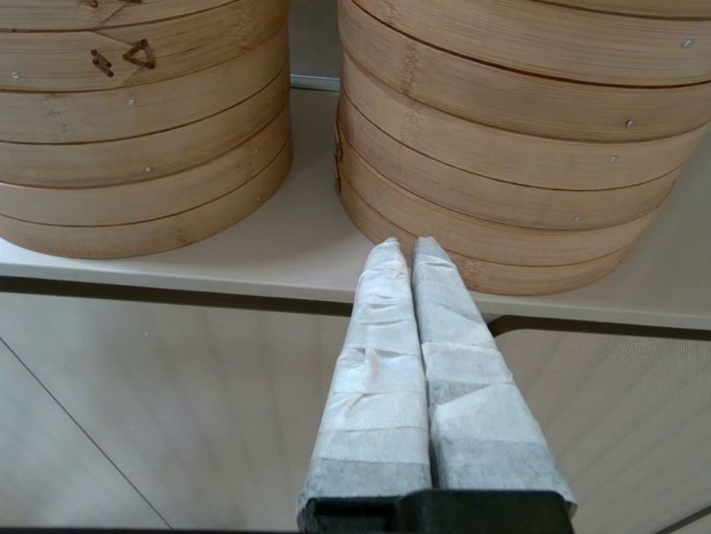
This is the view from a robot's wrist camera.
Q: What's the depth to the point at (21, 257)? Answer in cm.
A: 31.0 centimetres.
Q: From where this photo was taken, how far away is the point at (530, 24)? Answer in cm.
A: 18.3 centimetres.
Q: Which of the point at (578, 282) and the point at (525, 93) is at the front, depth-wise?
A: The point at (525, 93).
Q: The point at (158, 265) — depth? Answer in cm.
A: 30.8 centimetres.
